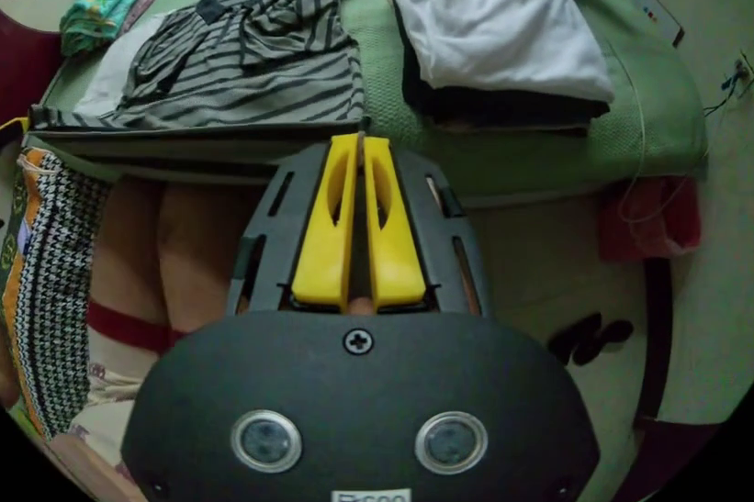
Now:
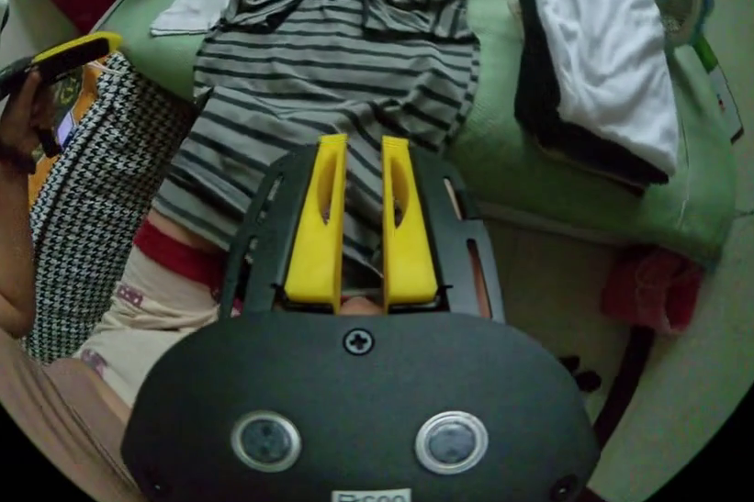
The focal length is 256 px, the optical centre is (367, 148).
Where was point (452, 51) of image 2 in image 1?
[329, 61]
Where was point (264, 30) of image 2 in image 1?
[160, 96]
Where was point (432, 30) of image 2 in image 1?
[307, 47]
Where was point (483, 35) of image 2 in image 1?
[361, 34]
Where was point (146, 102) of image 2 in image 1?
[85, 195]
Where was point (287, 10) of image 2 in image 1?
[176, 71]
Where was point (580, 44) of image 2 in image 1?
[434, 0]
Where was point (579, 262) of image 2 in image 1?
[558, 221]
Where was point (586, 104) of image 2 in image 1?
[450, 59]
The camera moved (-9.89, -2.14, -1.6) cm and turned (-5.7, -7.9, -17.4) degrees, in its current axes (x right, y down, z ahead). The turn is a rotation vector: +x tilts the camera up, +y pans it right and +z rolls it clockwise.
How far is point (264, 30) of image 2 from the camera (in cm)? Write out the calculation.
In image 1: (160, 96)
Lens distortion: too large to triangulate
Depth by eye ≈ 47.2 cm
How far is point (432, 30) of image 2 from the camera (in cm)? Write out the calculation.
In image 1: (307, 47)
Lens distortion: too large to triangulate
Depth by eye ≈ 42.5 cm
